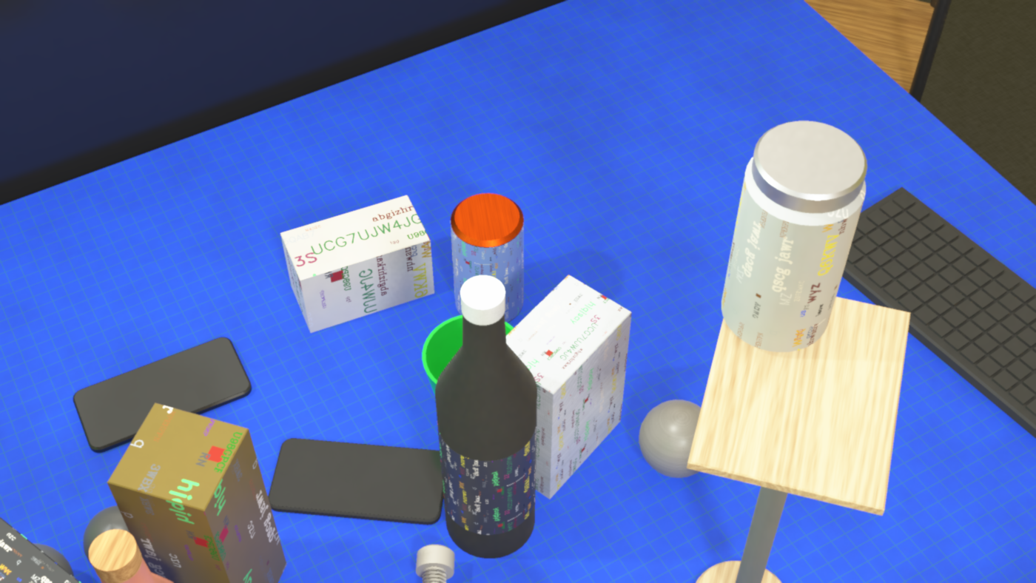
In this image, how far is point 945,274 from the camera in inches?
50.25

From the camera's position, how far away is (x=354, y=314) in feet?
4.126

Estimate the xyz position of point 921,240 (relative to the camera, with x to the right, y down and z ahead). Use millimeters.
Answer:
(400, -51, 1309)

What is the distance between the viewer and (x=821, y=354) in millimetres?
845

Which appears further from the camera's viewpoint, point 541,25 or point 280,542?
point 541,25

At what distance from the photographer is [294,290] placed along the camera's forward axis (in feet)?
4.158

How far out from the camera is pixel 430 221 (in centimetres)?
134.5

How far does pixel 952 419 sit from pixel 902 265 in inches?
6.75

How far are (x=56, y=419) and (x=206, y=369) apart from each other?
0.455 feet

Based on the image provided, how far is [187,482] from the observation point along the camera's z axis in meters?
0.912

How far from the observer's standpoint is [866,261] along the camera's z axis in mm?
1287

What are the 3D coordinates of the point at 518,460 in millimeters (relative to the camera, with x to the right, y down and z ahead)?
(0, 128, 999)

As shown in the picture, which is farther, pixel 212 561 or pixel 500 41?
pixel 500 41

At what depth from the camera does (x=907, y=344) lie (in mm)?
1243

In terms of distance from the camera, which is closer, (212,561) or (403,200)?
(212,561)

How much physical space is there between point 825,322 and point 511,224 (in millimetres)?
402

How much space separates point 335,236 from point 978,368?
60.2cm
